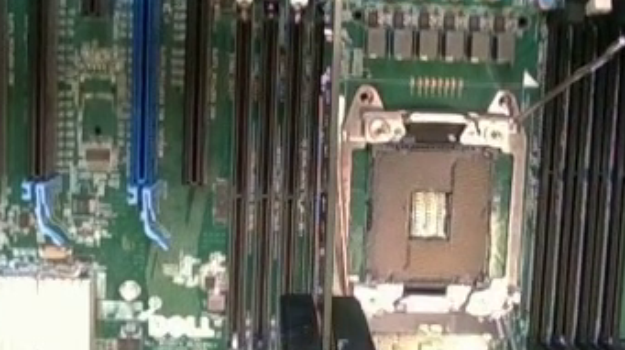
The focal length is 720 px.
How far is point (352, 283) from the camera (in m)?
0.295
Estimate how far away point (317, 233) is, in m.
0.292
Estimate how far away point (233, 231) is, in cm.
29.1
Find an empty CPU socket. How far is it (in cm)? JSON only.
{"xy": [433, 204], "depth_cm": 29.3}
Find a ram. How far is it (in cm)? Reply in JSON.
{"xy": [332, 334], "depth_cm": 13.7}
